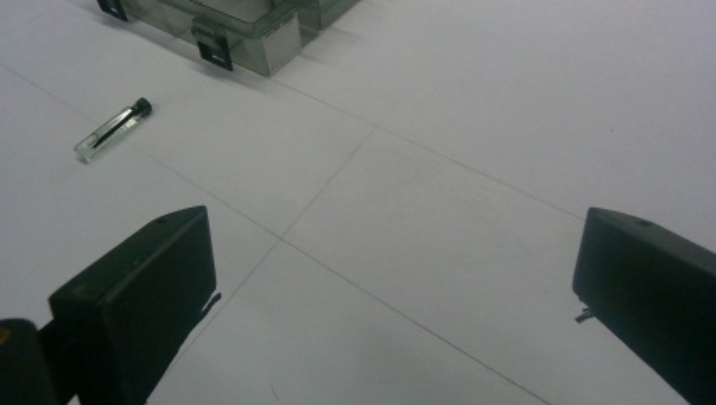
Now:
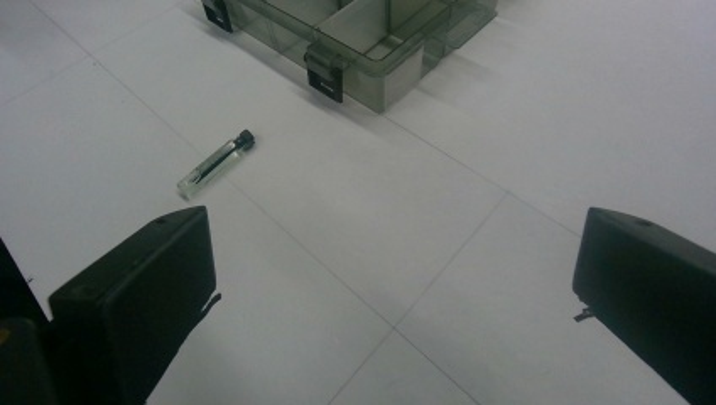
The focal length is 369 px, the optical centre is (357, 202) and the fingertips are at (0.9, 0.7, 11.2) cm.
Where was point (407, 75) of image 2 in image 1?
[287, 40]
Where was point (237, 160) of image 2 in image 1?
[135, 125]
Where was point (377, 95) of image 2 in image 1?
[260, 58]
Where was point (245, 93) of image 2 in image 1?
[142, 71]
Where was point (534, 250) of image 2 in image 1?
[398, 166]
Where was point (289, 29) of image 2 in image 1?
[176, 7]
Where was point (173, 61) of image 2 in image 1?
[67, 49]
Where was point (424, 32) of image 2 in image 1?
[295, 2]
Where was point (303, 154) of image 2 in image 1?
[198, 115]
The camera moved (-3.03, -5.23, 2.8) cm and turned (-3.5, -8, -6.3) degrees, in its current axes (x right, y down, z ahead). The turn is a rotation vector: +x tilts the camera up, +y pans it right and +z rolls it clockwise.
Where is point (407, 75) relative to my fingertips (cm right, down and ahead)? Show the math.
Match in image 1: (287, 40)
Lens distortion: small
Without the rotation = (287, 40) rotated by (3.5, 8, 6.3) degrees = (358, 11)
Disparity in y = 11 − 75 = -64 px
Pixels from centre = 11 − 202 = -191 px
Depth = (focal length × move down − pixels from centre × move ahead) ÷ disparity = (369 × (-5.23) − (-191) × 2.8) ÷ (-64) = (-1929.87 − (-534.8)) ÷ (-64) = -1395.07 ÷ (-64) = 21.8 cm
Right of the camera = (x − centre x) × depth ÷ focal length = (407 − 357) × 21.8 ÷ 369 = 3.0 cm
Down from the camera = (y − centre y) × depth ÷ focal length = (75 − 202) × 21.8 ÷ 369 = -7.5 cm
Offset = (right, down, depth) − fingertips = (3.0, -7.5, 21.8) − (0.9, 0.7, 11.2) = (2.1, -8.2, 10.6) cm
Between the fingers? no
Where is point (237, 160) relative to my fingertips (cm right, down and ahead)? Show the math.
Match in image 1: (135, 125)
Lens distortion: small
Without the rotation = (135, 125) rotated by (3.5, 8, 6.3) degrees = (207, 87)
Disparity in y = 87 − 160 = -73 px
Pixels from centre = 87 − 202 = -115 px
Depth = (focal length × move down − pixels from centre × move ahead) ÷ disparity = (369 × (-5.23) − (-115) × 2.8) ÷ (-73) = (-1929.87 − (-322)) ÷ (-73) = -1607.87 ÷ (-73) = 22.0 cm
Right of the camera = (x − centre x) × depth ÷ focal length = (237 − 357) × 22.0 ÷ 369 = -7.2 cm
Down from the camera = (y − centre y) × depth ÷ focal length = (160 − 202) × 22.0 ÷ 369 = -2.5 cm
Offset = (right, down, depth) − fingertips = (-7.2, -2.5, 22.0) − (0.9, 0.7, 11.2) = (-8.1, -3.2, 10.8) cm
Between the fingers? no
